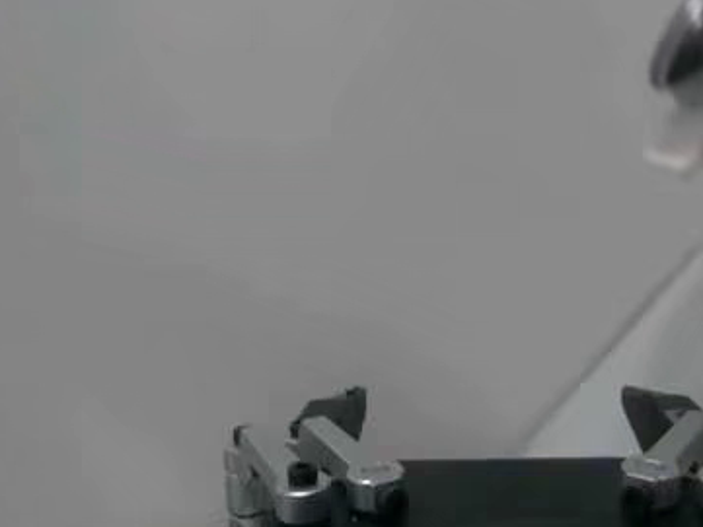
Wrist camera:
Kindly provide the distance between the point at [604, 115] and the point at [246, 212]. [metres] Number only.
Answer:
0.390
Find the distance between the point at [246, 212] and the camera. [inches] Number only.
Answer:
27.3
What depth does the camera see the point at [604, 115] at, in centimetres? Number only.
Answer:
63.9
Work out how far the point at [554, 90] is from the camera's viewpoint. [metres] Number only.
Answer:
0.637
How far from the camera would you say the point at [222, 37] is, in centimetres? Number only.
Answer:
65.7
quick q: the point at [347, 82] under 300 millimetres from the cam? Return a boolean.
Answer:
False
